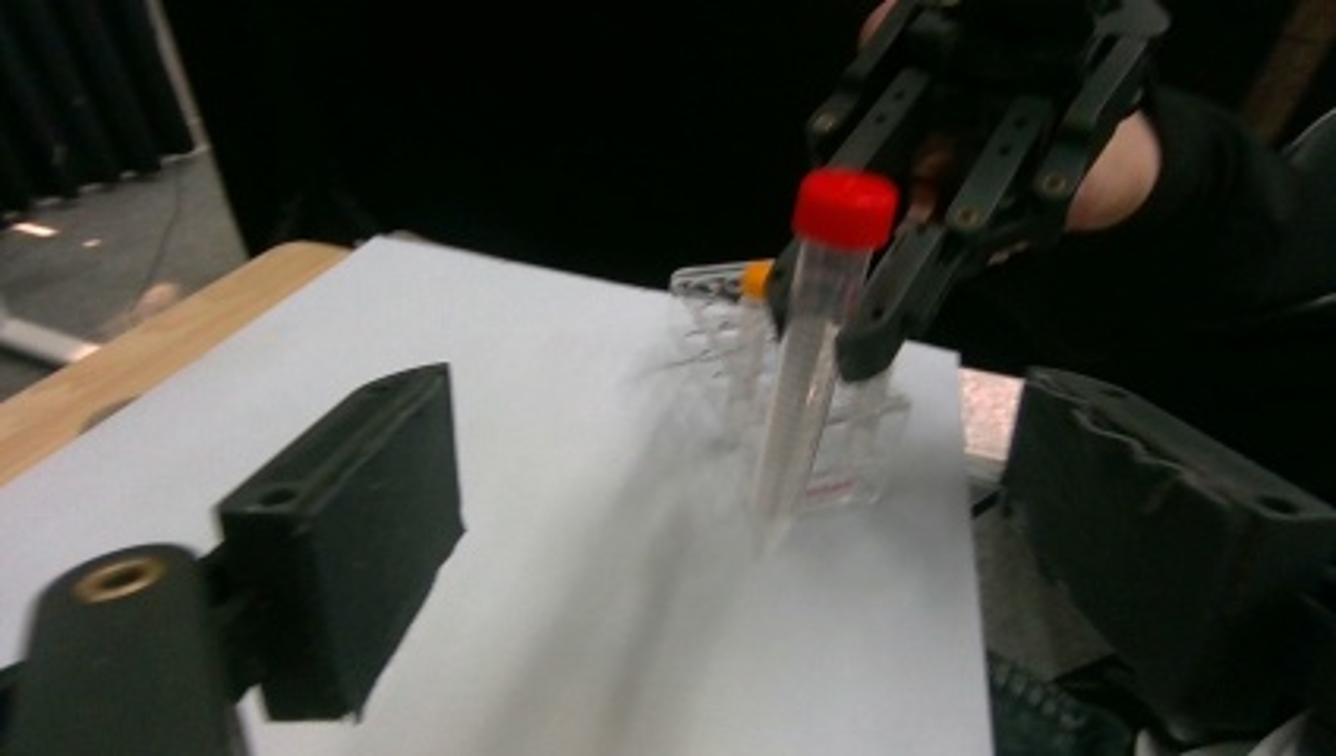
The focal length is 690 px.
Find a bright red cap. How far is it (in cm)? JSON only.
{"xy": [846, 196], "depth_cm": 14.5}
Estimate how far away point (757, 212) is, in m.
1.140
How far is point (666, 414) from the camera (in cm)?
44.3
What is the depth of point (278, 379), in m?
0.442
